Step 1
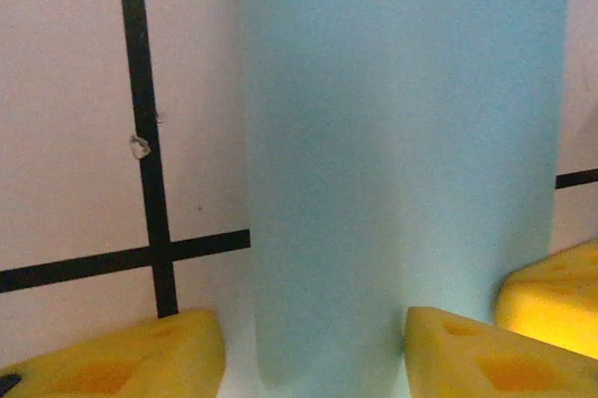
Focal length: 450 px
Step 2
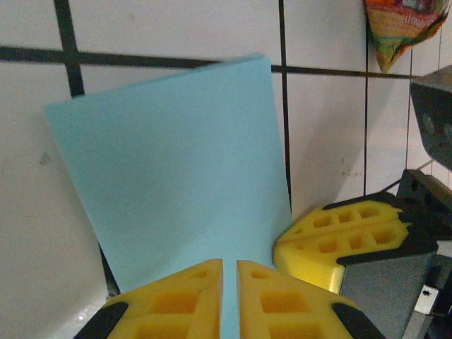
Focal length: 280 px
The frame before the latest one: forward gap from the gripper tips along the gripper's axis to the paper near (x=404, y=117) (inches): 1
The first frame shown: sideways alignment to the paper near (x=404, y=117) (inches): right 1
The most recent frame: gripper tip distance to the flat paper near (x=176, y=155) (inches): 2
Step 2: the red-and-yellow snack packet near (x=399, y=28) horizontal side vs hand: right
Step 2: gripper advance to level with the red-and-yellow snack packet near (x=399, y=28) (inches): 6
